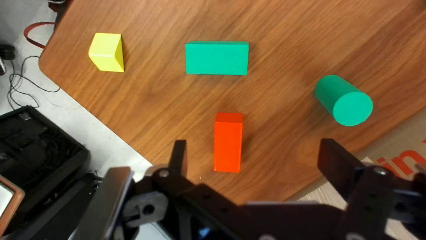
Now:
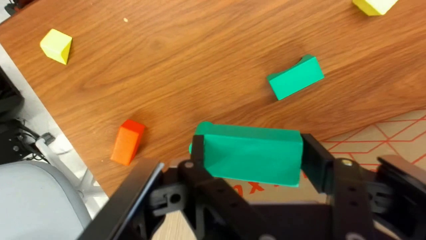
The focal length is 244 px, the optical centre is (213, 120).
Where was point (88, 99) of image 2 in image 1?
[162, 106]
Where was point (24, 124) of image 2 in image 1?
[97, 174]
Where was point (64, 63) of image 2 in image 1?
[122, 70]
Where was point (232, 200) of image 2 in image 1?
on the gripper
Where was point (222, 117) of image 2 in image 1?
[349, 61]
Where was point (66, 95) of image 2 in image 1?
[135, 111]
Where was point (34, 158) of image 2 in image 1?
hidden
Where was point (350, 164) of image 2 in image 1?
on the gripper
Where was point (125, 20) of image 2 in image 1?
out of view
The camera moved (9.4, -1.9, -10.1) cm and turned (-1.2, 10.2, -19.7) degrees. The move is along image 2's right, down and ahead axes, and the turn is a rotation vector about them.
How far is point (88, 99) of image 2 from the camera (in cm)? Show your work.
Same point in image 1: (162, 106)
Lens distortion: small
With the camera's turn undone = (162, 106) rotated by (1.2, -10.2, 19.7) degrees = (124, 75)
Disparity in x = 124 - 88 = 36 px
Pixels from centre = 124 - 213 = -89 px
Depth = (focal length × move right - pixels from centre × move ahead) / disparity = (244 × 9.4 - (-89) × (-10.1)) / 36 = (2293.6 - 898.9) / 36 = 1394.7 / 36 = 38.7 cm
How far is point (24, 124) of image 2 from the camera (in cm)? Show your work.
Same point in image 1: (97, 174)
Lens distortion: small
With the camera's turn undone = (97, 174) rotated by (1.2, -10.2, 19.7) degrees = (27, 120)
Disparity in y = 120 - 124 = -4 px, too small to triangulate
Estimated depth ≈ 129.3 cm
